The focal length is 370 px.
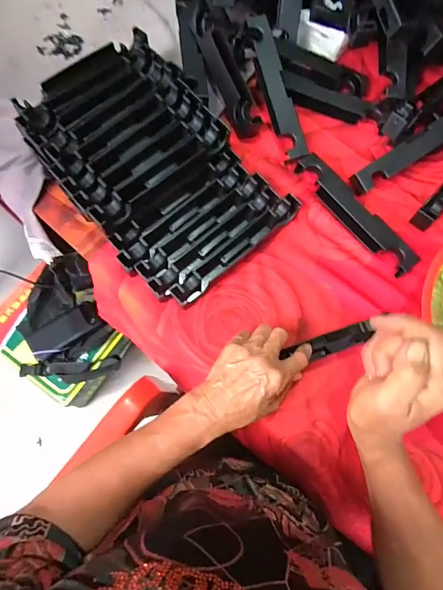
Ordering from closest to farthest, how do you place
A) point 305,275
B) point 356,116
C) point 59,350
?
point 305,275, point 356,116, point 59,350

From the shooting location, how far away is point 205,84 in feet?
1.72

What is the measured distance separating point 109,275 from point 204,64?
331mm

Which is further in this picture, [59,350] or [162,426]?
[59,350]

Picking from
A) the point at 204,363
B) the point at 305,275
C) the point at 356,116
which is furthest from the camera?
the point at 356,116

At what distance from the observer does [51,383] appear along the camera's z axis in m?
0.82

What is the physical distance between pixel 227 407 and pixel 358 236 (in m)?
0.28

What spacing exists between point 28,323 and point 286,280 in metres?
0.67

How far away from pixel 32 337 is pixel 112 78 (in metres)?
0.61

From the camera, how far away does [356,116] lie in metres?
0.54

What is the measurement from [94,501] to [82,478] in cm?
2.1

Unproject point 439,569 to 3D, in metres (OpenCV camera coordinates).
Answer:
(0.176, 0.221, 0.299)

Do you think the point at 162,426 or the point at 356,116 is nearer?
the point at 162,426

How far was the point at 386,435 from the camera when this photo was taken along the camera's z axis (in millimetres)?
287

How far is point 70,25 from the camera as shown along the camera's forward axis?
569mm

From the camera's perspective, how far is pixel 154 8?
1.882 feet

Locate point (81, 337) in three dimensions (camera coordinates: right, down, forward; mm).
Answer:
(-327, 98, 867)

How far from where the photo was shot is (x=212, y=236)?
46.3 centimetres

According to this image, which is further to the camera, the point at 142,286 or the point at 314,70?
the point at 314,70

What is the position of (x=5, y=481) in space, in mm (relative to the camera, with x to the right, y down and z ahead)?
(-744, 643, 1279)

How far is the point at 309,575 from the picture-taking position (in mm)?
268

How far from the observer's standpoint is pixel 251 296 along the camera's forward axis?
0.45 m

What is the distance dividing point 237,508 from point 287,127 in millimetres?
449
